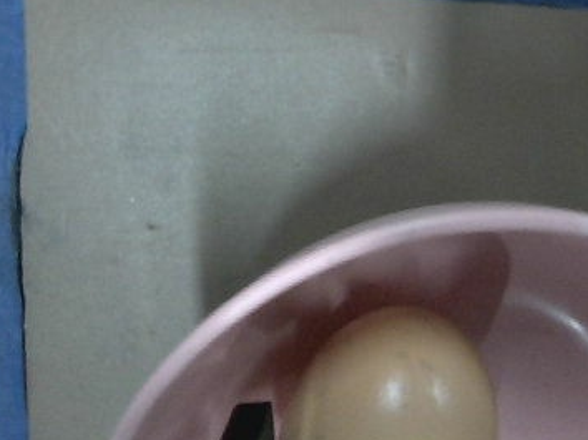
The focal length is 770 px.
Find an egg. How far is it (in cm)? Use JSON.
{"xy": [391, 414], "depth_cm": 14.1}
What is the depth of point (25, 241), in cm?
16.6
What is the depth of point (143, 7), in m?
0.158
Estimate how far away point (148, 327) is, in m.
0.171
